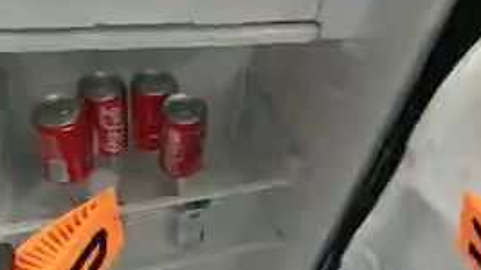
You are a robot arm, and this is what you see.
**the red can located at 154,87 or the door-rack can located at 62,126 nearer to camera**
Pretty sure it's the door-rack can.

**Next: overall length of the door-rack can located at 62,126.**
It's 10.5 cm long.

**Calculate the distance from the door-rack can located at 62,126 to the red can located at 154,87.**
About 11.7 cm.

